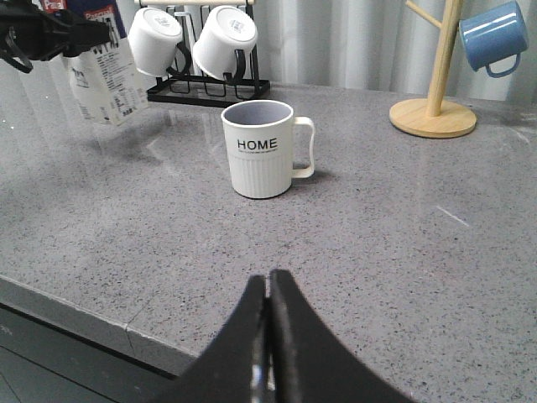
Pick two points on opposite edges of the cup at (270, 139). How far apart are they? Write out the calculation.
Real size ≈ 10.9 cm
Opposite edges: (264, 100), (279, 193)
Size in the image = √((279 − 264)² + (193 − 100)²) = 94 px
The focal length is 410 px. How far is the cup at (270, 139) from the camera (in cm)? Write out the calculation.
Depth = focal length × real size ÷ size in the image = 410 × 10.9 ÷ 94 = 47.5 cm
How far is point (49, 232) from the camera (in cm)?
45.7
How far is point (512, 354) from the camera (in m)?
0.29
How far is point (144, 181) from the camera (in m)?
0.54
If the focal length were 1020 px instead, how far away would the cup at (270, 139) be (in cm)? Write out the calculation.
Depth = focal length × real size ÷ size in the image = 1020 × 10.9 ÷ 94 = 118.3 cm
